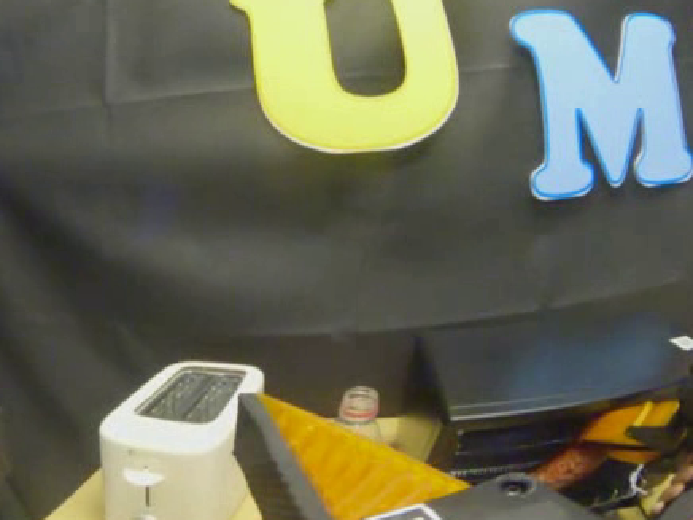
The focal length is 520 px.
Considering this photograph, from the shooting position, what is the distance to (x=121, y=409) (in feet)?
1.525

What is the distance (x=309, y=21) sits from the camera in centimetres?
71.4

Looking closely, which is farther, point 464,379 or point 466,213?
point 466,213

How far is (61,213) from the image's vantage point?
2.338 feet

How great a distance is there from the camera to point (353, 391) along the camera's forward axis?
0.450 meters

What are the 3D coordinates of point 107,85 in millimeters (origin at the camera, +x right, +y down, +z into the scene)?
(-372, -323, 707)

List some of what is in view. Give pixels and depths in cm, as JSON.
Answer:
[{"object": "toaster", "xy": [180, 450], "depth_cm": 42.4}]

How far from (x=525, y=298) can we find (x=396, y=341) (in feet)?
0.718

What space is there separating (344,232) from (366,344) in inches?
7.65

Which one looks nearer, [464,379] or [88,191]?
[464,379]

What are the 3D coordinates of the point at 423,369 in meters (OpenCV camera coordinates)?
(0.100, 0.142, 0.588)

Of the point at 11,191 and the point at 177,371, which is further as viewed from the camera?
the point at 11,191

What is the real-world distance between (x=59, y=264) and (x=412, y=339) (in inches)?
22.98

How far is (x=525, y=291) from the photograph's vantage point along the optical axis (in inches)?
30.68

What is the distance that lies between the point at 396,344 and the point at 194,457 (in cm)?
41.6

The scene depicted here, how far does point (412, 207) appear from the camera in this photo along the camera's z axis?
0.749 metres

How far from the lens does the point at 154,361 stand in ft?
2.546

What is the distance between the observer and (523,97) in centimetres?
73.8
